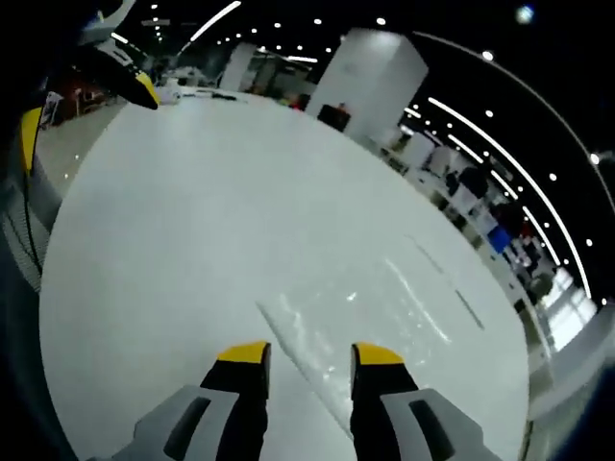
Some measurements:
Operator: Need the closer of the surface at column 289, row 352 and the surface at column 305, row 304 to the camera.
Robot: The surface at column 289, row 352.
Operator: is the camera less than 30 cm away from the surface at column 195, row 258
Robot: Yes.
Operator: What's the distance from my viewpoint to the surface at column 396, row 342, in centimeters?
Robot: 18.5 cm.
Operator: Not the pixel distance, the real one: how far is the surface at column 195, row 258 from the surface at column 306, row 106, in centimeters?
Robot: 282.6 cm.
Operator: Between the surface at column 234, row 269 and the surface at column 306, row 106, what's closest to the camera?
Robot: The surface at column 234, row 269.
